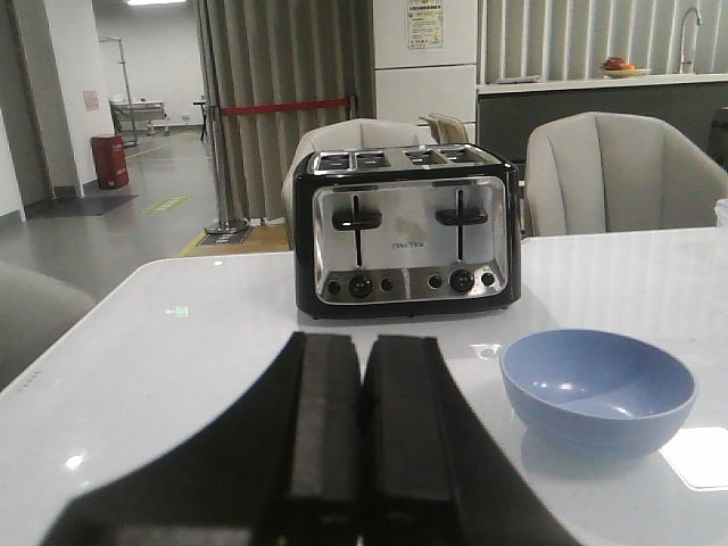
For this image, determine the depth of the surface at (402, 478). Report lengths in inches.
Roughly 3.0 inches.
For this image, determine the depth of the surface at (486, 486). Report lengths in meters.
Roughly 0.075 meters.
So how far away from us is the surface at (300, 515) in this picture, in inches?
Roughly 2.8 inches.
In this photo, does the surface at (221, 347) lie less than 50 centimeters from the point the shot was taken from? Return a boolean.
False
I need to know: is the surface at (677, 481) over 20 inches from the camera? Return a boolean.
False
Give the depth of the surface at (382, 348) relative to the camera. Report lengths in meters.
Roughly 0.108 meters.
